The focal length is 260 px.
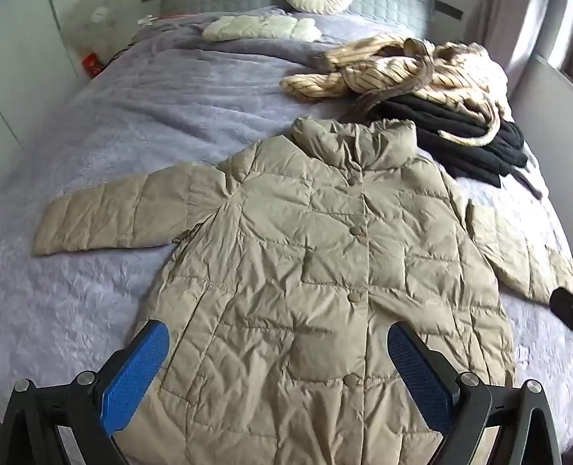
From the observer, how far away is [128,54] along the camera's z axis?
3.509 ft

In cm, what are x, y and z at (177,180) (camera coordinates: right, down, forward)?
(-17.2, -8.4, 39.2)

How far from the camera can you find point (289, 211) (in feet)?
1.083

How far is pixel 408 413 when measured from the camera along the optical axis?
0.181 m

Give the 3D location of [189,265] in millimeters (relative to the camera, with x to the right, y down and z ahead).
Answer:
(-123, 41, 316)

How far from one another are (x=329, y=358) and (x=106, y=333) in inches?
12.06

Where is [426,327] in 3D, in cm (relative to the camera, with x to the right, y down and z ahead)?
(14.6, 9.6, 23.4)

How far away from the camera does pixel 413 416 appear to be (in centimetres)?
17.8

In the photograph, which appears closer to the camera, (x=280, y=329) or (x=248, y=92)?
(x=280, y=329)

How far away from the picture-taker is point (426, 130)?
16.22 inches

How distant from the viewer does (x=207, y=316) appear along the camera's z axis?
27.2cm

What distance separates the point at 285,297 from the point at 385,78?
1.495 feet

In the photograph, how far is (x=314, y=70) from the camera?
686 millimetres

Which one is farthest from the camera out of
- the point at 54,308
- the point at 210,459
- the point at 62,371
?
the point at 54,308

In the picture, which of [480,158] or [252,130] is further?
[252,130]

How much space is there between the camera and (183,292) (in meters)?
0.291

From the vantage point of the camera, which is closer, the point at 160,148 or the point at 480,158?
the point at 480,158

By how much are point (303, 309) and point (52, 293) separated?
456 mm

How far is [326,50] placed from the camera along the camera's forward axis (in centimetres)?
68.0

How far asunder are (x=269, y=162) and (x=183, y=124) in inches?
13.26

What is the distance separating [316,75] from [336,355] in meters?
0.589

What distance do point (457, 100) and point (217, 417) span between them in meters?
0.632

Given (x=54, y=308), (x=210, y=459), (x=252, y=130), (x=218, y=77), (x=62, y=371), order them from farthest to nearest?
(x=218, y=77) > (x=252, y=130) > (x=54, y=308) > (x=62, y=371) > (x=210, y=459)
